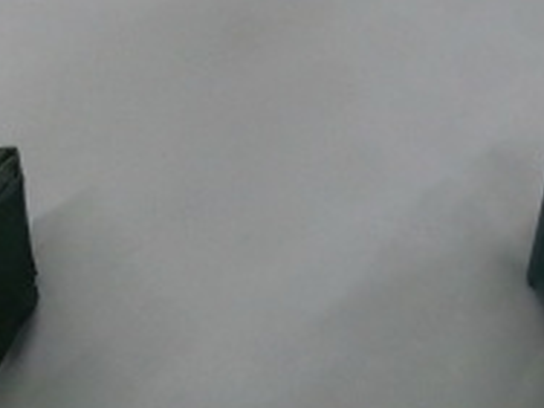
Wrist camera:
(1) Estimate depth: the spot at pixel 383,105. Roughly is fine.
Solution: 12 centimeters
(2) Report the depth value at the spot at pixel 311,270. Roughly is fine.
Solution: 10 centimeters
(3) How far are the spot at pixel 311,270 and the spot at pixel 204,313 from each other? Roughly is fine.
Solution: 2 centimeters
